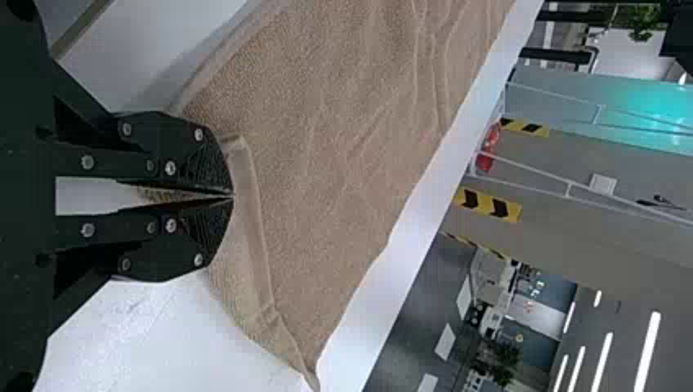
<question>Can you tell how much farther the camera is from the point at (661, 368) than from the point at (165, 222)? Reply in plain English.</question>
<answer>The depth of the point at (661, 368) exceeds that of the point at (165, 222) by 4.35m.</answer>
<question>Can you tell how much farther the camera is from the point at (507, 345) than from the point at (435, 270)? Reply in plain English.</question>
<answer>The depth of the point at (507, 345) exceeds that of the point at (435, 270) by 8.04m.</answer>
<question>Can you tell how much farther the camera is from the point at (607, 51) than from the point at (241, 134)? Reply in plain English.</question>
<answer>The depth of the point at (607, 51) exceeds that of the point at (241, 134) by 8.15m.</answer>
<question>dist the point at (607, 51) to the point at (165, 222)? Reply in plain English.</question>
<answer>The real-world distance between the point at (607, 51) and the point at (165, 222) is approximately 10.84m.</answer>
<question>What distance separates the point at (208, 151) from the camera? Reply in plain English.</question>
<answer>As far as I can tell, the point at (208, 151) is 0.18m from the camera.</answer>
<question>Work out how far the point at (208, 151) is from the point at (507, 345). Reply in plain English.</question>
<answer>The estimated distance from the point at (507, 345) to the point at (208, 151) is 14.42m.</answer>
